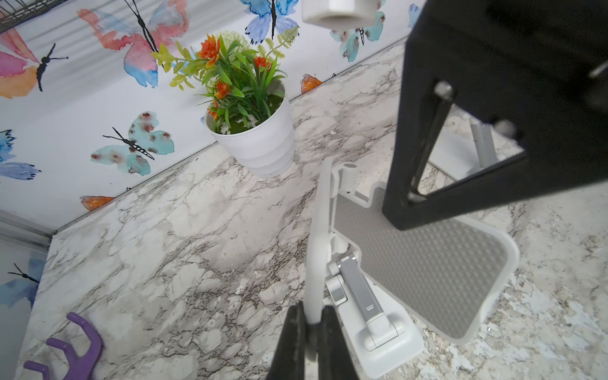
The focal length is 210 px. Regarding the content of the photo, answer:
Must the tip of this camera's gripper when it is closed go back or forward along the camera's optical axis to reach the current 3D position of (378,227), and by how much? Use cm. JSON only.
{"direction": "forward", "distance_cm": 1.9}

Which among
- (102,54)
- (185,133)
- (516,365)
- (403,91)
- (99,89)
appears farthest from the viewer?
(185,133)

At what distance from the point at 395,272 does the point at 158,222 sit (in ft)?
1.38

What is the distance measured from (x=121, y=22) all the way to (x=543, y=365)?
25.55 inches

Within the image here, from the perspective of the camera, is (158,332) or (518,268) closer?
(518,268)

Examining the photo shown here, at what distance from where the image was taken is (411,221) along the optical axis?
0.311ft

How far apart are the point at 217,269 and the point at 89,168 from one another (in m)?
0.36

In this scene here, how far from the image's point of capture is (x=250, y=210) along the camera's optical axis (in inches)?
14.12

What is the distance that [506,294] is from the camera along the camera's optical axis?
0.23 meters

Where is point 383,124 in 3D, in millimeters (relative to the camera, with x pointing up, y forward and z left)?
(119, 396, -141)

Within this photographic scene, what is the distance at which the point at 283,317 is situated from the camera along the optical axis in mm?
265

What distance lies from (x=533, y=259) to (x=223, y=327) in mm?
377

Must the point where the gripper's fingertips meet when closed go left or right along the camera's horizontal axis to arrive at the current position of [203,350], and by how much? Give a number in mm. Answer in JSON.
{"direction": "left", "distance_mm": 129}

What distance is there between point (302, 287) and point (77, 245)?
449 millimetres

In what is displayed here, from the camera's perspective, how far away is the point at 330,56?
49.3 cm

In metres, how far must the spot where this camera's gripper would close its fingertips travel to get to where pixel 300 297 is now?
0.19

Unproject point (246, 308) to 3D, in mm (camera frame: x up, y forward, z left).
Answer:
(-141, 279, 80)

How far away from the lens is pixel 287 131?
1.059 feet

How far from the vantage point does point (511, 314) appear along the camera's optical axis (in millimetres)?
221

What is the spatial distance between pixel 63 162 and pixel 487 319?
2.281 feet

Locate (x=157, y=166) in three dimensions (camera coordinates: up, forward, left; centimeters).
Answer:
(5.9, 48.2, 33.8)

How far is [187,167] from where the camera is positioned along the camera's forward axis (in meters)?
0.45

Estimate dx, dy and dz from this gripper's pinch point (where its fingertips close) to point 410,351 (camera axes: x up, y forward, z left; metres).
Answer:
(-0.096, 0.116, -0.103)

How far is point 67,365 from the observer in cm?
28.8

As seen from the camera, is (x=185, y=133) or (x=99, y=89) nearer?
(x=99, y=89)

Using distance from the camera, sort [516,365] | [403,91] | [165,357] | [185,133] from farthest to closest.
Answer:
1. [185,133]
2. [165,357]
3. [516,365]
4. [403,91]

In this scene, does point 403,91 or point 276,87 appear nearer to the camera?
point 403,91
